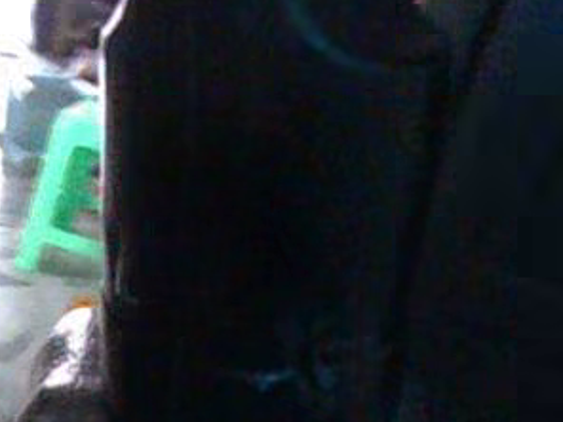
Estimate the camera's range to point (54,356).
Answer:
Its depth is about 0.074 m.
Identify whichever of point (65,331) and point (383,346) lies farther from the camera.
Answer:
Probably point (65,331).
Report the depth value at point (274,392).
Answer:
I'd estimate 0.055 m.
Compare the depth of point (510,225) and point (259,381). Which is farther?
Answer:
Point (510,225) is further away.
